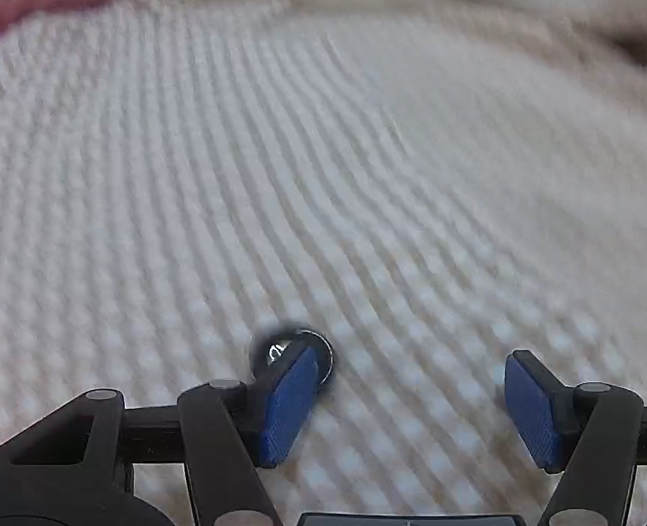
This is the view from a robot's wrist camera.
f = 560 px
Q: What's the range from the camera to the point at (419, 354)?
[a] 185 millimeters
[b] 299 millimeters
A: a
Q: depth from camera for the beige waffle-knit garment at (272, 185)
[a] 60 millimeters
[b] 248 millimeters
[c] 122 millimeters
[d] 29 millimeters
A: b
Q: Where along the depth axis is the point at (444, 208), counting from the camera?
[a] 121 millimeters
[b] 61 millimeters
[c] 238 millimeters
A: c
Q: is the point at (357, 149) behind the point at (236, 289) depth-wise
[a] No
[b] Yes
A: b
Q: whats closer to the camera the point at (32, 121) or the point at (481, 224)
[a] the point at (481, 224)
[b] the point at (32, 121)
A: a
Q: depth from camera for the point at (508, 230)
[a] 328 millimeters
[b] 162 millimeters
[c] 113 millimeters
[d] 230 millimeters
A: d
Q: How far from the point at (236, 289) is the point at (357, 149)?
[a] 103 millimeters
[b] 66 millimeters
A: a
